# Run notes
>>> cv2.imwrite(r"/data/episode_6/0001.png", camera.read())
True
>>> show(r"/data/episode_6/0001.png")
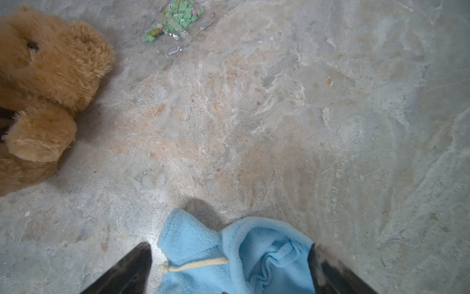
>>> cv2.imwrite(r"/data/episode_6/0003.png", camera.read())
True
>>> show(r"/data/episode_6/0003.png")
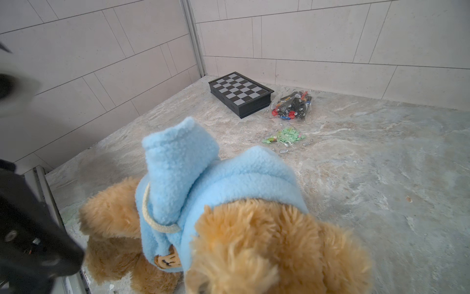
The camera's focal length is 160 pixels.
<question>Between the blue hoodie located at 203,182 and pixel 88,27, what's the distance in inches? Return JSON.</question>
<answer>{"result_in": 28.2}</answer>
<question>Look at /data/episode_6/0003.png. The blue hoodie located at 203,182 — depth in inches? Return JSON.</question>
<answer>{"result_in": 3.8}</answer>
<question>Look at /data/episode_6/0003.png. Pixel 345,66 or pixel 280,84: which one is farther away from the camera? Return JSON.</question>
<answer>{"result": "pixel 280,84"}</answer>
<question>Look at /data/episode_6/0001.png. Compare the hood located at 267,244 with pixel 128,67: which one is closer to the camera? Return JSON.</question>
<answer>{"result": "hood located at 267,244"}</answer>
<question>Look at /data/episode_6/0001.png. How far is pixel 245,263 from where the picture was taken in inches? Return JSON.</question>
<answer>{"result_in": 6.6}</answer>
